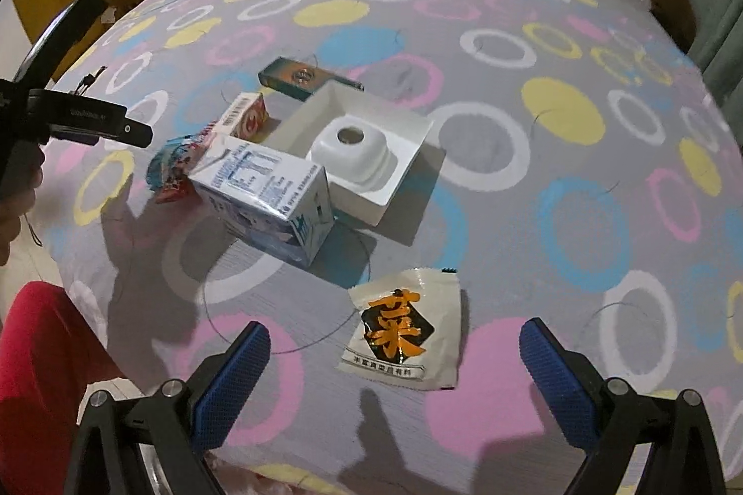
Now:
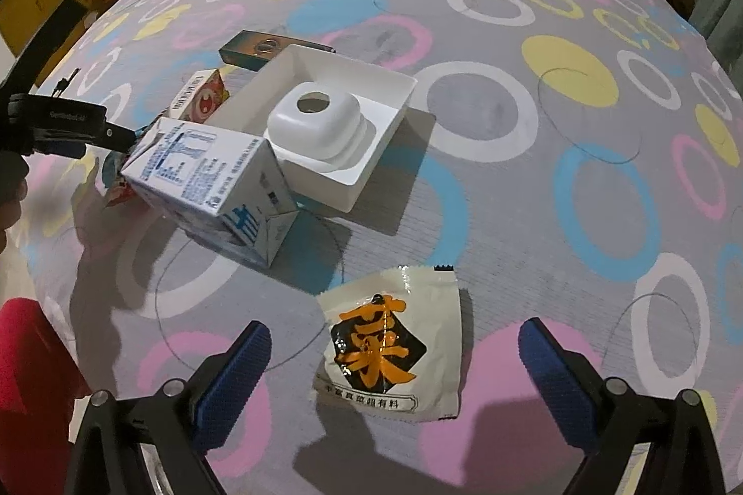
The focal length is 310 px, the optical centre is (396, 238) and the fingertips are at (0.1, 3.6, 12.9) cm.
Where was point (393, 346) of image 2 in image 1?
[408, 328]
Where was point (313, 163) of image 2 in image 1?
[349, 185]
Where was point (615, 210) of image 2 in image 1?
[591, 233]
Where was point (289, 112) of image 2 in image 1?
[330, 141]
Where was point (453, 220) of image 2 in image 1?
[456, 236]
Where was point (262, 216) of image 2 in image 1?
[310, 224]
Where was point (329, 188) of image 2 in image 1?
[363, 206]
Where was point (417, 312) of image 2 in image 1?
[428, 302]
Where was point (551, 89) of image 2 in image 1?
[543, 129]
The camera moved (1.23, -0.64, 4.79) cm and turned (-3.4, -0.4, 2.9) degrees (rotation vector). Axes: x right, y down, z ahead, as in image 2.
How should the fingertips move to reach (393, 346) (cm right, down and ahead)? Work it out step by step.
Same point in image 1: (408, 328)
Lens distortion: small
With the camera's turn undone = (408, 328) rotated by (3.4, 0.4, -2.9) degrees = (414, 308)
Shift in y = 308 - 346 = -38 px
Pixels from centre = 308 - 238 = 70 px
Depth = (focal length × move down - pixels from centre × move ahead) / shift = (310 × (-0.64) - 70 × 4.79) / (-38) = (-198.4 - 335.3) / (-38) = -533.7 / (-38) = 14.0 cm
Right of the camera ≈ -0.2 cm
Down from the camera ≈ 5.1 cm
From the fingertips = (right, down, depth) - fingertips = (-0.2, 5.1, 14.0) - (0.1, 3.6, 12.9) = (-0.3, 1.5, 1.1) cm
Between the fingers? maybe
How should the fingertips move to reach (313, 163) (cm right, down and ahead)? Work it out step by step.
Same point in image 1: (349, 185)
Lens distortion: small
With the camera's turn undone = (349, 185) rotated by (3.4, 0.4, -2.9) degrees = (348, 168)
Shift in x = 348 - 313 = 35 px
Pixels from centre = 348 - 396 = -48 px
Depth = (focal length × move right - pixels from centre × move ahead) / shift = (310 × 1.23 - (-48) × 4.79) / 35 = (381.3 - (-229.92)) / 35 = 611.22 / 35 = 17.5 cm
Right of the camera ≈ -4.9 cm
Down from the camera ≈ -4.4 cm
From the fingertips = (right, down, depth) - fingertips = (-4.9, -4.4, 17.5) - (0.1, 3.6, 12.9) = (-5.0, -8.0, 4.6) cm
Between the fingers? no
